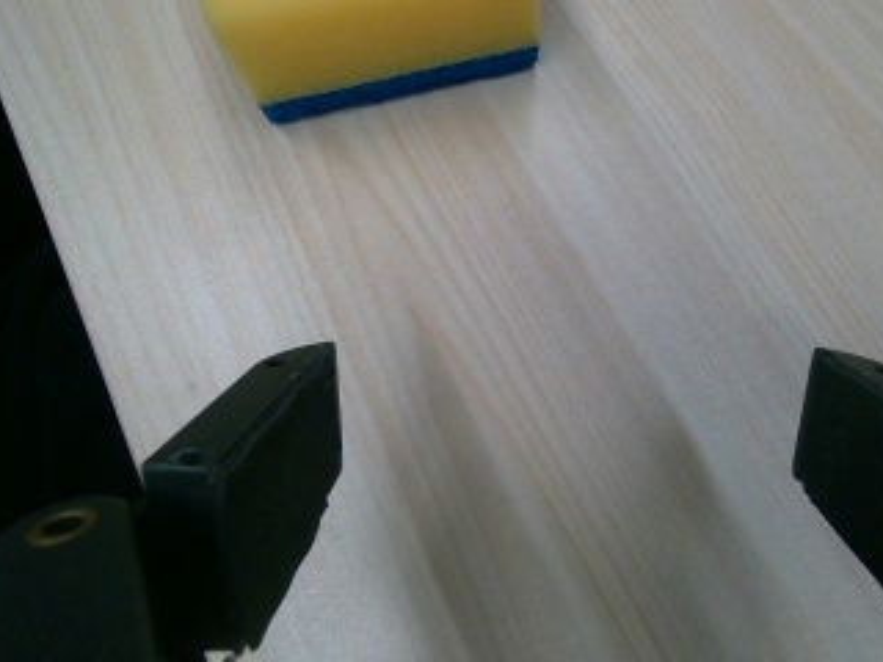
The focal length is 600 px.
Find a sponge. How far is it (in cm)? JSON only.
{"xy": [329, 56], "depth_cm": 13.2}
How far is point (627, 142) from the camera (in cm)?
14.6
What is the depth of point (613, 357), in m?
0.132
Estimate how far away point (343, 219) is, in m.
0.143
